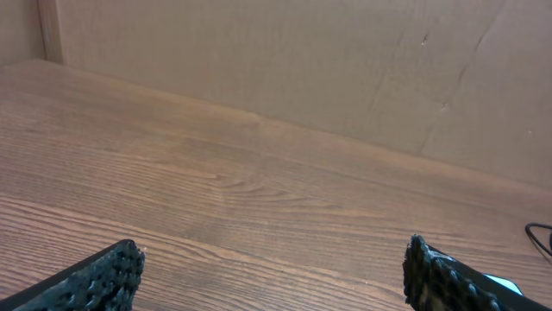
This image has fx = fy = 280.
The z-distance from the camera to the spot at (x=427, y=193) is 0.49 m.
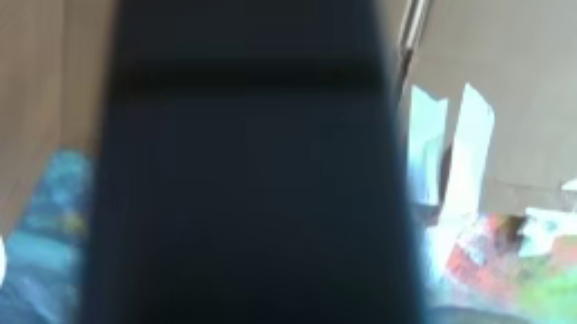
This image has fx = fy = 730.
The z-distance from the camera to the spot at (x=23, y=267) is 1.05 m.
